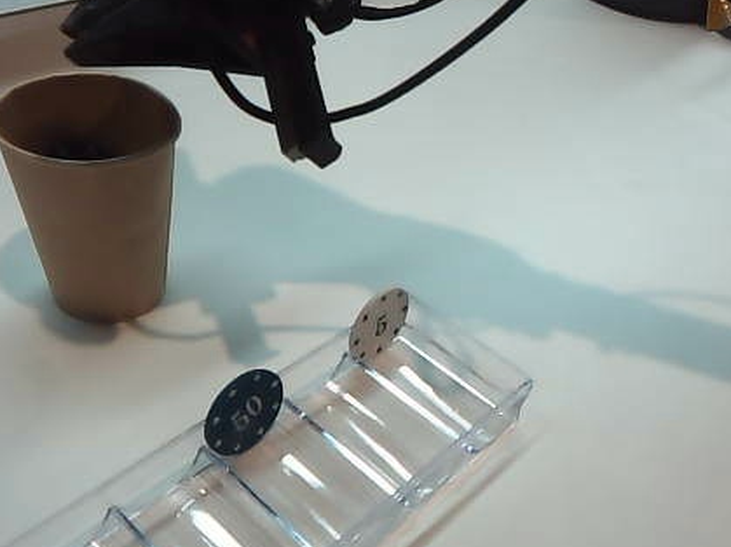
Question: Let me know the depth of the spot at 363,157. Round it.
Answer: 50 centimetres, roughly.

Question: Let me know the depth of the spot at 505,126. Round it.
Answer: 55 centimetres, roughly.

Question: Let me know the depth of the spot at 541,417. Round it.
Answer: 35 centimetres, roughly.

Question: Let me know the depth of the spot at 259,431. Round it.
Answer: 32 centimetres, roughly.

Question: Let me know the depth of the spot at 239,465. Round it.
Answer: 31 centimetres, roughly.

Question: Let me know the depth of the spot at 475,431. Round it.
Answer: 33 centimetres, roughly.

